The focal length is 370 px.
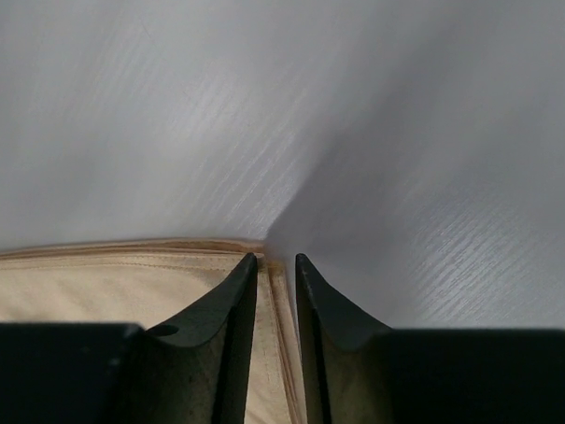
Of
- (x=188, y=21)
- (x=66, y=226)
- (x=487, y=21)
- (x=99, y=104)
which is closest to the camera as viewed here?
(x=487, y=21)

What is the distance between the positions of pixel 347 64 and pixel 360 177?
0.042 meters

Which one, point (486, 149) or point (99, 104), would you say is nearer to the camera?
point (486, 149)

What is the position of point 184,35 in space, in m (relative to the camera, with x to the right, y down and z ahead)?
(-0.040, -0.072, 0.147)

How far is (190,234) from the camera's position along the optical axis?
171 mm

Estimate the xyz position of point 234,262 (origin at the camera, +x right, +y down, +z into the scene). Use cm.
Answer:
(-2.2, 2.3, 16.6)

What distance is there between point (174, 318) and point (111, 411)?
52 mm

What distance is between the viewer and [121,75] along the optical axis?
6.31 inches

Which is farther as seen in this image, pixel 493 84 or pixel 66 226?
pixel 66 226

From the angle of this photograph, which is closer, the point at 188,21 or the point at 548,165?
the point at 548,165

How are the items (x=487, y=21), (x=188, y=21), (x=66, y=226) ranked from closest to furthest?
(x=487, y=21)
(x=188, y=21)
(x=66, y=226)

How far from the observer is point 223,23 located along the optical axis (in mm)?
142

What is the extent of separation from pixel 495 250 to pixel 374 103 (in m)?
0.071

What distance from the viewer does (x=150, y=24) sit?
0.151m

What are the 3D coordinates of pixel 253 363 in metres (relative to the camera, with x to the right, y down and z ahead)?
(-0.014, 0.073, 0.174)

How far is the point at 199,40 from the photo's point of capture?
0.480 feet

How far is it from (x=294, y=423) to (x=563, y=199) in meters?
0.151

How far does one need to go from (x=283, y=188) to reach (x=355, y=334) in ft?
0.295

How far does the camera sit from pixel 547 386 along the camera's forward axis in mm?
30

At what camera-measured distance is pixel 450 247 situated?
139 millimetres

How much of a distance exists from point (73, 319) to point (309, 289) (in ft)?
0.562

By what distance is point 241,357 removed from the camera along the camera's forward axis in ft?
0.258

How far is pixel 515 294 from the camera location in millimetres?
137
